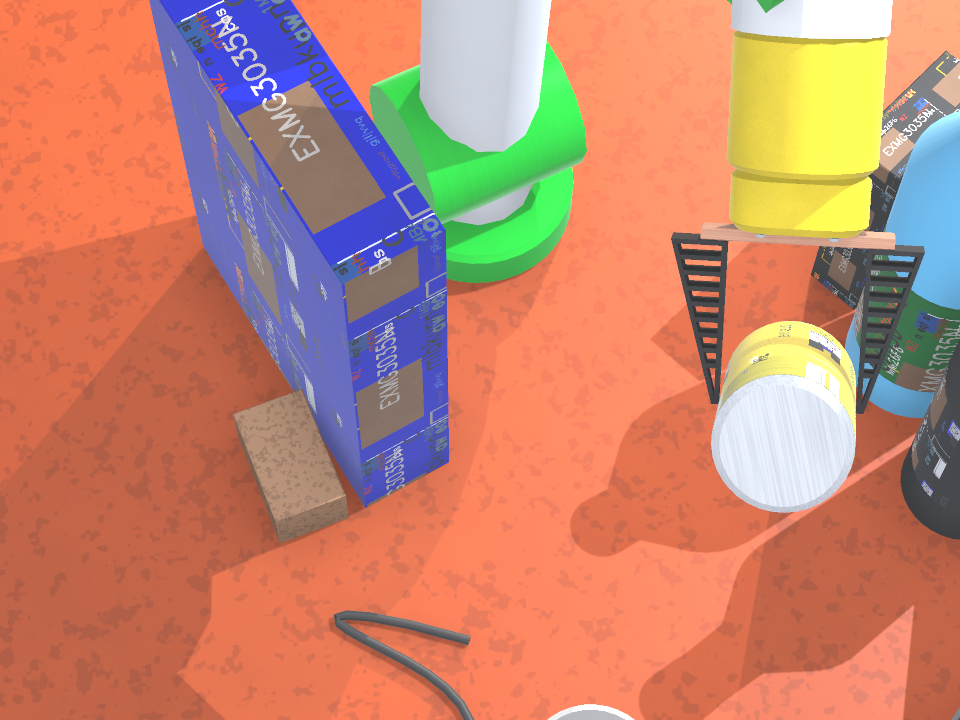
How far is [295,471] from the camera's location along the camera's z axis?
54.84 inches

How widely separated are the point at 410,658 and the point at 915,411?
1.172ft

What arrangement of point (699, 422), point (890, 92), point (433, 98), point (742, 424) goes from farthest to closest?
point (890, 92), point (699, 422), point (433, 98), point (742, 424)

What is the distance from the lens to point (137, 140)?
60.48 inches

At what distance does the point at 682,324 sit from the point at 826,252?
0.340 ft

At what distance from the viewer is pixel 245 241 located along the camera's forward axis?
4.405ft

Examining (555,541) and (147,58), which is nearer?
(555,541)

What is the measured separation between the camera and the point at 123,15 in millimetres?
1579

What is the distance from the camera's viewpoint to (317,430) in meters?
1.405

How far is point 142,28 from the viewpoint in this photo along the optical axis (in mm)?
1574

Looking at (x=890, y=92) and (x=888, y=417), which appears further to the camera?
(x=890, y=92)

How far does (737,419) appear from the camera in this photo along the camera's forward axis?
1.045 m

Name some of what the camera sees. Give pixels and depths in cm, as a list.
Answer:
- can (786,418): 104.1 cm

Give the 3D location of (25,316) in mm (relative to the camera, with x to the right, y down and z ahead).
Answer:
(-295, -28, 1479)

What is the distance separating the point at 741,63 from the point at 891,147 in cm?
31.5

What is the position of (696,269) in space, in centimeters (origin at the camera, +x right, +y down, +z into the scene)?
(10.4, -4.3, 109.0)

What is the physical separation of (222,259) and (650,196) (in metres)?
0.290

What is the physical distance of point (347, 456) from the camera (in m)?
1.389
